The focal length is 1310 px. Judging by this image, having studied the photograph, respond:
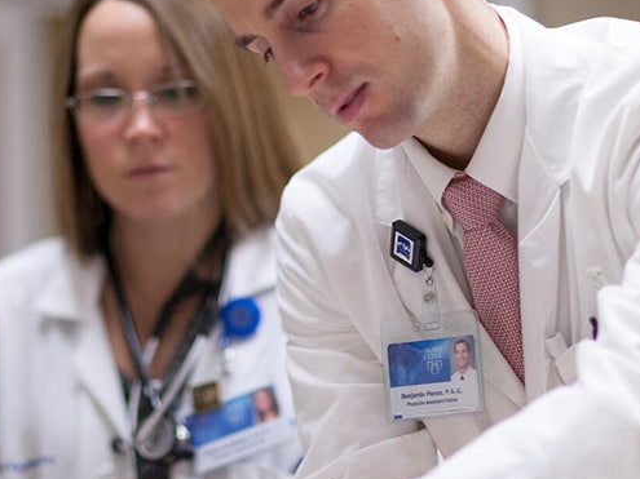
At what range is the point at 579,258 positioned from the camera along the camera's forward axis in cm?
120

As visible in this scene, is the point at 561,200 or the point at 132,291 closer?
the point at 561,200

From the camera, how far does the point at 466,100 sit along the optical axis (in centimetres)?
126

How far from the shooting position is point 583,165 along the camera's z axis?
1.18 m

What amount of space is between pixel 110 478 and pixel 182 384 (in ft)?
0.53

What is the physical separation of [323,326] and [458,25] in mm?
343

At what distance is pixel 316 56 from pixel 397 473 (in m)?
0.43

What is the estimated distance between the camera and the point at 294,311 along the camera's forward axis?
1400 mm

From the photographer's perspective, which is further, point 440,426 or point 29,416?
point 29,416

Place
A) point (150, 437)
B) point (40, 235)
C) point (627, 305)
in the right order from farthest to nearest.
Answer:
point (40, 235) → point (150, 437) → point (627, 305)

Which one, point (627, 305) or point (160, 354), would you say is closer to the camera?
point (627, 305)

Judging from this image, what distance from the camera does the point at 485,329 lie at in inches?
50.6

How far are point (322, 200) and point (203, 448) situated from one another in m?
0.50

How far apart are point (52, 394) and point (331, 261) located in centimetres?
70

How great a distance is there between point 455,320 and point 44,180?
115 inches

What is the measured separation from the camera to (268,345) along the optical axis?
182 centimetres

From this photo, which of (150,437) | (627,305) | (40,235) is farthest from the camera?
(40,235)

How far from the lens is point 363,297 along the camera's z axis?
134cm

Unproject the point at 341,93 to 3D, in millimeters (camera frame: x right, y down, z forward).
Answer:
(20, -133, 1200)

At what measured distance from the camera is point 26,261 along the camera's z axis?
2.01 meters

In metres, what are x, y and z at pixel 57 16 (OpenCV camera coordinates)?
(-0.82, -0.70, 4.03)

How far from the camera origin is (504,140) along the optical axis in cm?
124

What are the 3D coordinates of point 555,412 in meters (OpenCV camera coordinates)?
(0.17, 0.12, 0.96)
